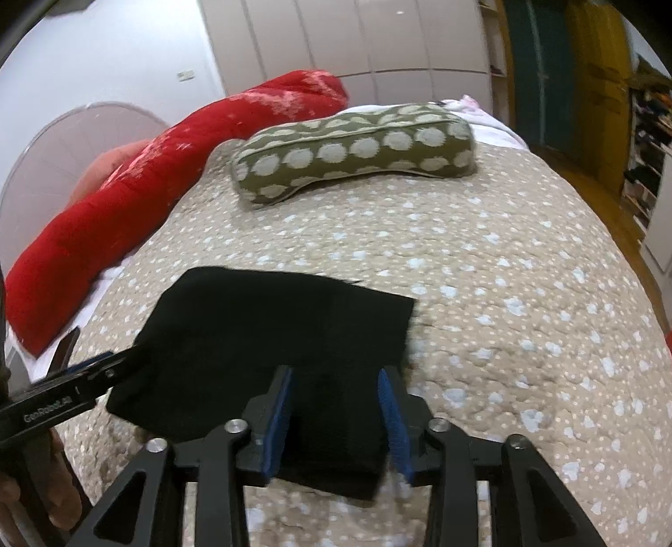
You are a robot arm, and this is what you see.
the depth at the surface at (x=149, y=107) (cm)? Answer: 122.6cm.
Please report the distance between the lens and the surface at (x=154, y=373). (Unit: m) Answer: 0.154m.
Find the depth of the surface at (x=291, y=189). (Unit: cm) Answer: 42.6cm.
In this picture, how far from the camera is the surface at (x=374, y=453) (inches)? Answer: 4.2in.
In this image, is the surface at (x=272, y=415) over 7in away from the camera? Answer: No.
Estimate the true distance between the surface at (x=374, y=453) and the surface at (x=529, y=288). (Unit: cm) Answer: 19.2cm.
